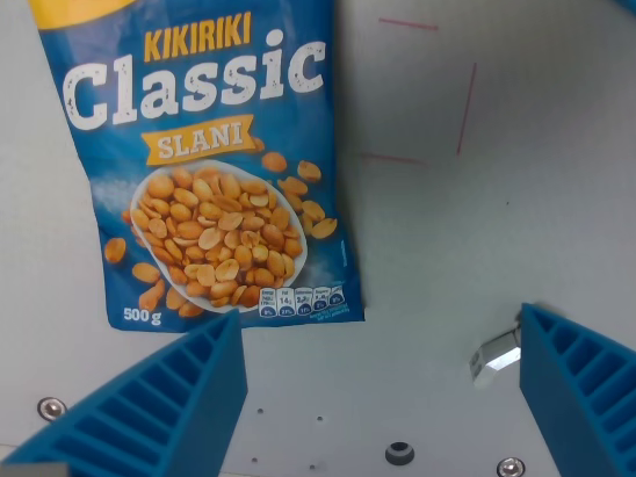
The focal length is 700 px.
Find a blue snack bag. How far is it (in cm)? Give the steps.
Position in the image: (194, 89)
Edge pixels: (82, 165), (333, 141)
Apparent size = √((333 − 82)² + (165 − 141)²) = 252 px
Real size ≈ 12.1 cm
Depth = focal length × real size ÷ apparent size = 700 × 12.1 ÷ 252 = 33.6 cm
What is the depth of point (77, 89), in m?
0.322
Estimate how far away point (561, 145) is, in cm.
35.5
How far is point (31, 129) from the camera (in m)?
0.352
